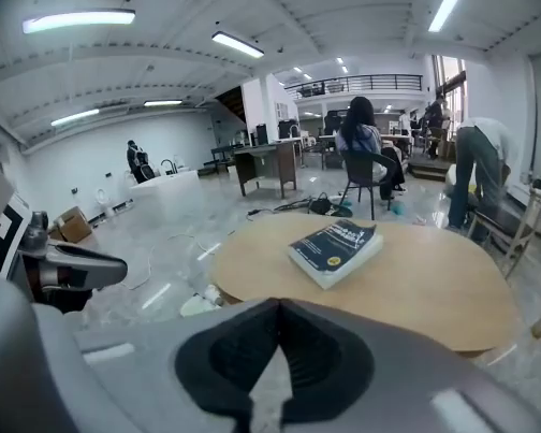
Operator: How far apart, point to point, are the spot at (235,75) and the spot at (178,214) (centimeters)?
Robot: 419 centimeters
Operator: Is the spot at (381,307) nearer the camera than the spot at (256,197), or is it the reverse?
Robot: The spot at (381,307)
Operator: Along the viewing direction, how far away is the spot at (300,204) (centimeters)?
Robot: 175 centimeters
